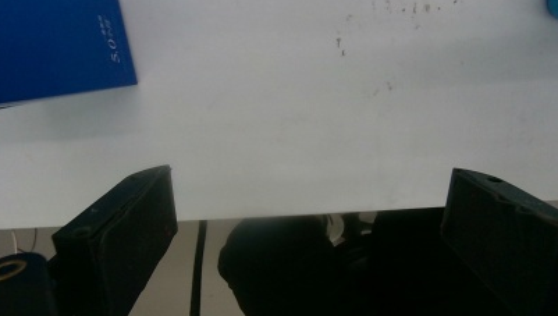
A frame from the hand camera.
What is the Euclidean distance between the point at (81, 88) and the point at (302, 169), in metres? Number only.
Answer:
0.190
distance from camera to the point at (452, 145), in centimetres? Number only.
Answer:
28.6
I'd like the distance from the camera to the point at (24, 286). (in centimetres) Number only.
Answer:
4.8
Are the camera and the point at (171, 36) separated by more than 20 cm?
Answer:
Yes
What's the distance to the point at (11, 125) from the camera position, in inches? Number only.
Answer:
11.2
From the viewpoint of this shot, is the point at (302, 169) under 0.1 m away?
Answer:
No
